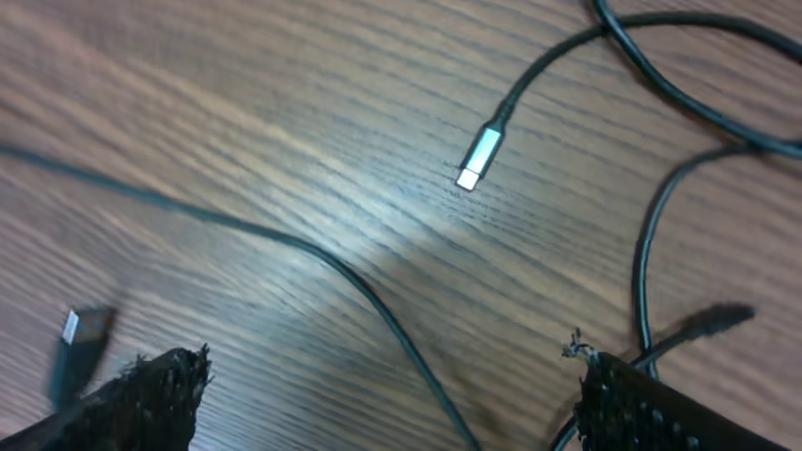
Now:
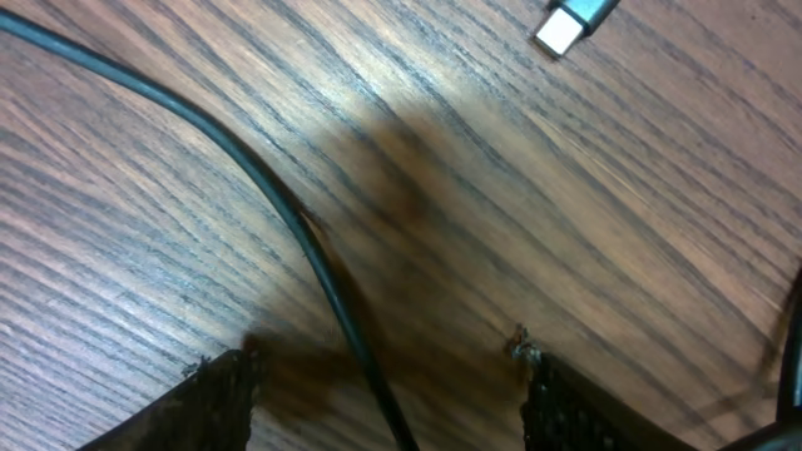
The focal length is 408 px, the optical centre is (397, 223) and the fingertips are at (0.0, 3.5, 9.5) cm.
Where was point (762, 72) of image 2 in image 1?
[575, 176]
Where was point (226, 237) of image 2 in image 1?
[319, 311]
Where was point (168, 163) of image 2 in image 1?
[286, 277]
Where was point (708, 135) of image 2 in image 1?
[558, 211]
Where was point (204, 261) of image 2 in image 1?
[309, 326]
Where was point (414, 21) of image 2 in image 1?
[397, 186]
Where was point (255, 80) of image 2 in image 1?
[325, 229]
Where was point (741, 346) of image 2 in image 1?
[614, 321]
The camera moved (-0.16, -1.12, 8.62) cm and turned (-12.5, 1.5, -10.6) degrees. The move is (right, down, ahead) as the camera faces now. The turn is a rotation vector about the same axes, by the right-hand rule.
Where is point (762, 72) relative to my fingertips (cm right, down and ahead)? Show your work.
In image 1: (575, 176)
Lens distortion: small
Without the rotation = (575, 176) rotated by (12.5, -1.5, 10.6) degrees = (584, 118)
Parallax in x = 584 − 762 = -178 px
Pixels from centre = 584 − 397 = 187 px
Depth = (focal length × move right − pixels from centre × move ahead) / parallax = (408 × (-0.16) − 187 × 8.62) / (-178) = (-65.28 − 1611.94) / (-178) = -1677.22 / (-178) = 9.4 cm
Right of the camera = (x − centre x) × depth / focal length = (762 − 397) × 9.4 / 408 = 8.4 cm
Down from the camera = (y − centre y) × depth / focal length = (72 − 223) × 9.4 / 408 = -3.5 cm
From the fingertips = (right, down, depth) − fingertips = (8.4, -3.5, 9.4) − (0.0, 3.5, 9.5) = (8.4, -7.0, -0.1) cm
If I closed now, would that point be between the fingertips? no
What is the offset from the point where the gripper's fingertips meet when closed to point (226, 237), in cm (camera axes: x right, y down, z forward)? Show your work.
In image 1: (319, 311)
Lens distortion: small
Without the rotation = (319, 311) rotated by (12.5, -1.5, 10.6) degrees = (303, 205)
Parallax in x = 303 − 226 = 77 px
Pixels from centre = 303 − 397 = -94 px
Depth = (focal length × move right − pixels from centre × move ahead) / parallax = (408 × (-0.16) − (-94) × 8.62) / 77 = (-65.28 − (-810.28)) / 77 = 745 / 77 = 9.7 cm
Right of the camera = (x − centre x) × depth / focal length = (226 − 397) × 9.7 / 408 = -4.1 cm
Down from the camera = (y − centre y) × depth / focal length = (237 − 223) × 9.7 / 408 = 0.3 cm
From the fingertips = (right, down, depth) − fingertips = (-4.1, 0.3, 9.7) − (0.0, 3.5, 9.5) = (-4.1, -3.2, 0.2) cm
If I closed now, would that point be between the fingertips? no
